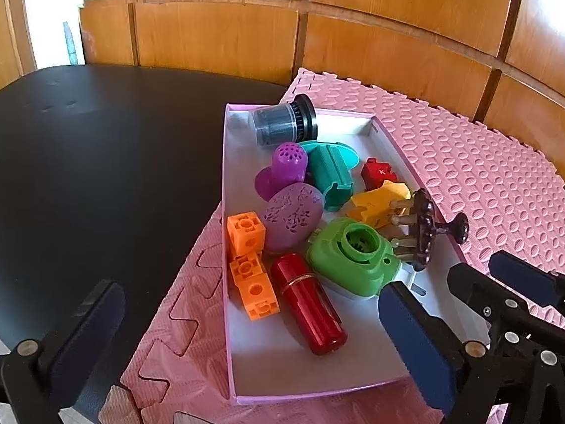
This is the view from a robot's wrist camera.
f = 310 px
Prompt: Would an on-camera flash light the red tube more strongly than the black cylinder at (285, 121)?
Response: yes

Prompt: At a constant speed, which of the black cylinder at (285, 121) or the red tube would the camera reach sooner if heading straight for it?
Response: the red tube

